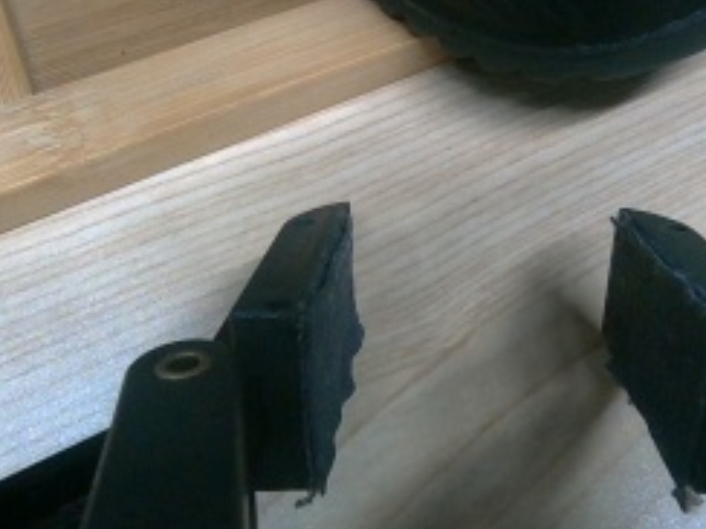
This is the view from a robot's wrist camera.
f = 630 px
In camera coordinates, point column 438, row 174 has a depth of 12.4 centimetres.
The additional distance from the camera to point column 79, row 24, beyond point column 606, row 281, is 3.0 centimetres.
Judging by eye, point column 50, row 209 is 12.3 centimetres from the camera.
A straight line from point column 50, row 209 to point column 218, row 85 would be 3.9 centimetres long.
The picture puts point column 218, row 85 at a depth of 12.4 centimetres.
